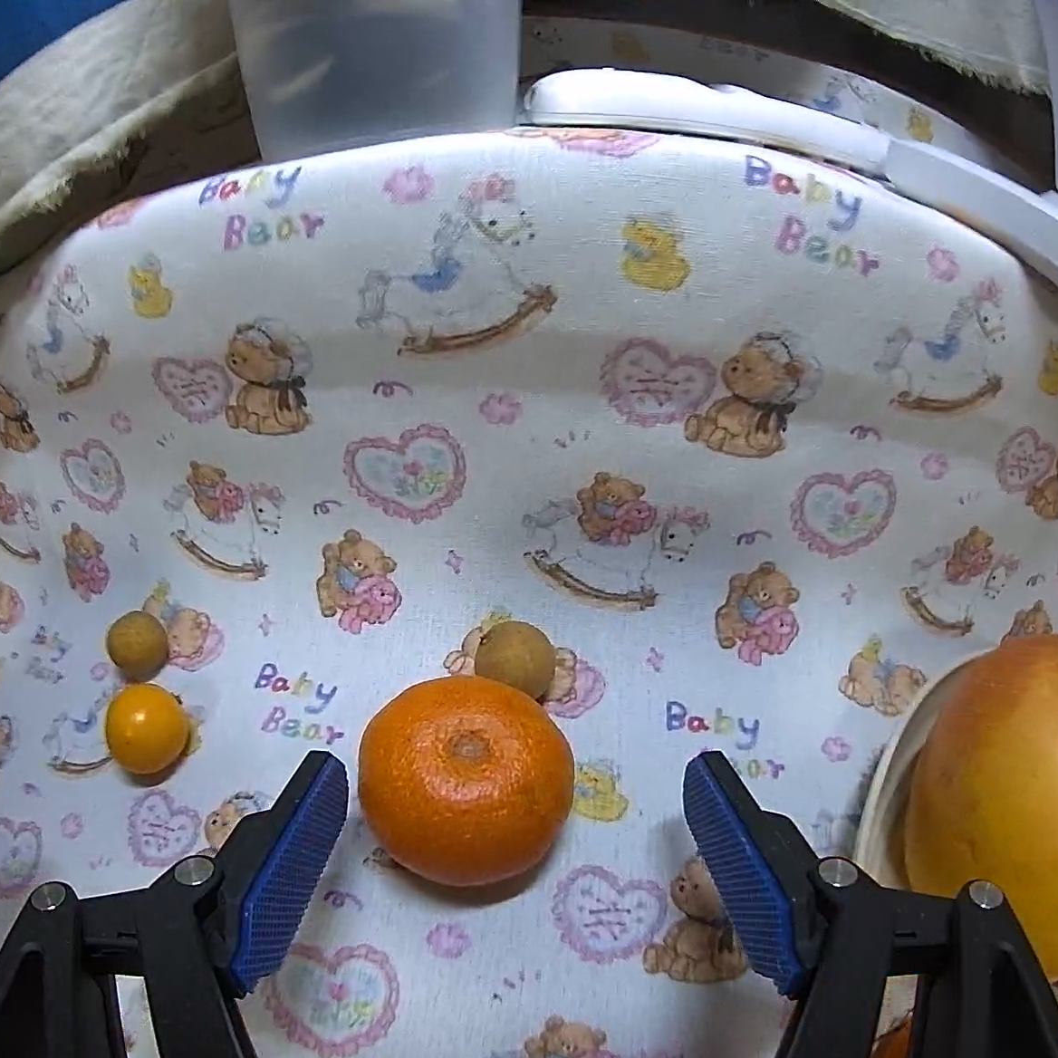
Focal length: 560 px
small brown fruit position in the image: column 514, row 658
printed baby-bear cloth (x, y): column 516, row 472
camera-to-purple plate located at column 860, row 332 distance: no purple plate visible
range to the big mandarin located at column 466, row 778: 11.2 centimeters
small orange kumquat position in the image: column 146, row 729
